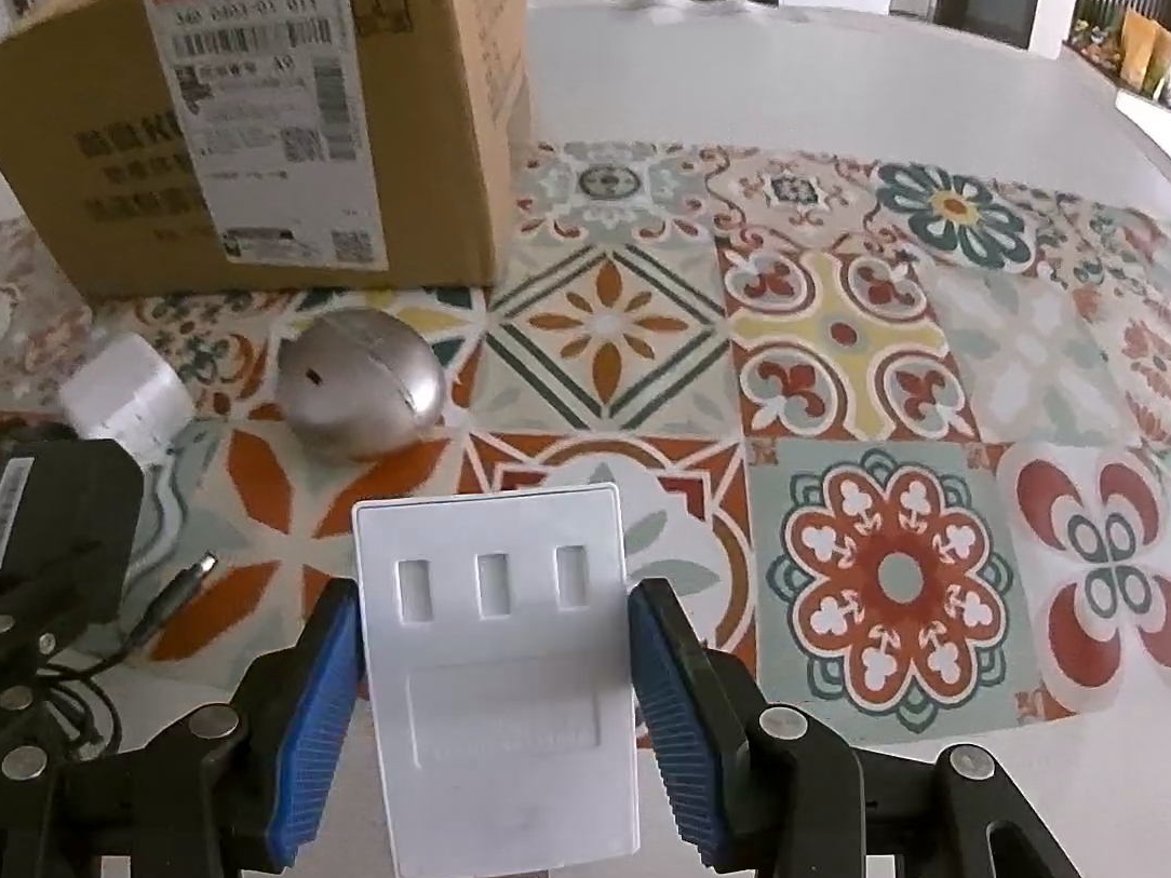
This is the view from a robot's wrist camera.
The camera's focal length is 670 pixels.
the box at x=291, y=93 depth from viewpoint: 8 in
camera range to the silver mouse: 8 in
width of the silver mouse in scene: 2 in
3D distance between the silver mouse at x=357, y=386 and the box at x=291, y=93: 4 in
